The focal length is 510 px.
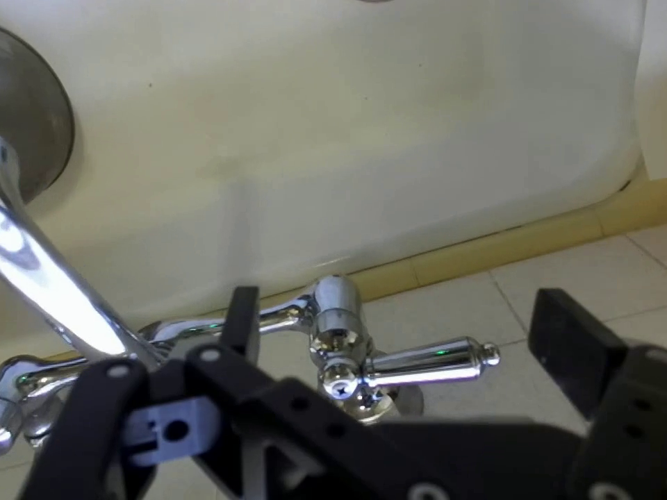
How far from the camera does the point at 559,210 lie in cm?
44.1

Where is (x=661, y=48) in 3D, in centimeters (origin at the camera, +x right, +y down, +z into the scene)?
(21.9, -13.5, 36.0)

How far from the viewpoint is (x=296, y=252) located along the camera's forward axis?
0.470 metres

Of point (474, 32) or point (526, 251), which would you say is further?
point (474, 32)

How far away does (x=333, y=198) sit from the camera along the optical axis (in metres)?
0.524

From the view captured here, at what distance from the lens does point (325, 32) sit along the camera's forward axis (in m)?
0.505

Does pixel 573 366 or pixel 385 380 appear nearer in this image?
pixel 573 366

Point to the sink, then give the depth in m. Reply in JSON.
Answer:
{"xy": [377, 131], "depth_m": 0.549}

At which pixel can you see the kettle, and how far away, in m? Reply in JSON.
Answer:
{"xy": [13, 94], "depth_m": 0.449}

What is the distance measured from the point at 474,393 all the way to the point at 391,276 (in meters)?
0.141

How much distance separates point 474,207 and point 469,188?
28 mm

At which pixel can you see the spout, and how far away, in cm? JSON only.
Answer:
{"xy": [30, 251], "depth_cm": 18.8}

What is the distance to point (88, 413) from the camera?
0.300 ft

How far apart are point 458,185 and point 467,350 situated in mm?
276

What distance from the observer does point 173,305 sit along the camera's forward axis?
1.548 feet

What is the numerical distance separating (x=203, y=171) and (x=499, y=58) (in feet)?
1.074

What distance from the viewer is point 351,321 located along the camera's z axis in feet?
0.873

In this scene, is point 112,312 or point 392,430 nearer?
point 392,430

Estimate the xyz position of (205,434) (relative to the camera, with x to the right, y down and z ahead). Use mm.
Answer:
(-29, 42, 115)

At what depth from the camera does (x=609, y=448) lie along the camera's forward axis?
0.267ft
